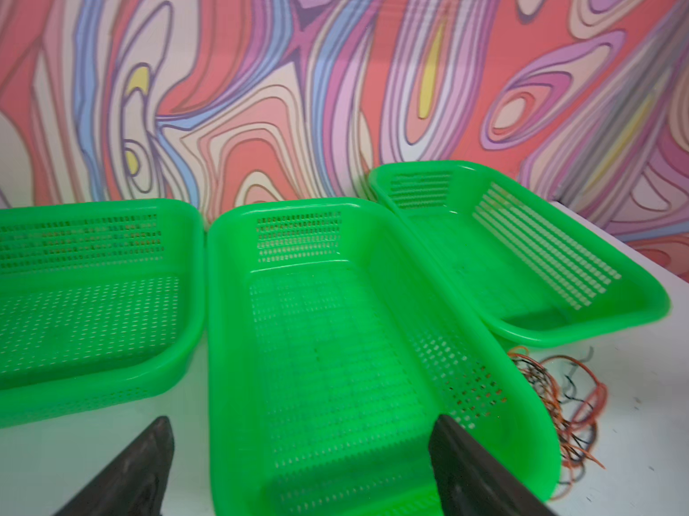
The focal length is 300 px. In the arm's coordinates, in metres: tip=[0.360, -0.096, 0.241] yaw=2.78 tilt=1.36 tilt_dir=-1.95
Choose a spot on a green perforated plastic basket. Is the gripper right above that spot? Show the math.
Green perforated plastic basket: at (351, 349)
Going straight down, the gripper lands: below the image
Error right in the image ≈ 0.083 m
Error up in the image ≈ 0.192 m
Image right, in the arm's axes = (cos(yaw), sin(yaw)) = (cos(2.78), sin(2.78)) = (-0.935, 0.354)
Image up, in the arm's axes = (-sin(yaw), cos(yaw)) = (-0.354, -0.935)
Move = error right × image right + error up × image up = 0.083 × (-0.935, 0.354) + 0.192 × (-0.354, -0.935) = (-0.146, -0.150) m
New position = tip + move = (0.360, -0.096) + (-0.146, -0.150) = (0.214, -0.246) m
Distance to move = √((-0.146)² + (-0.150)²) = 0.209 m
Lined up (within 0.02 m)? 0.209 ≥ 0.02, so no
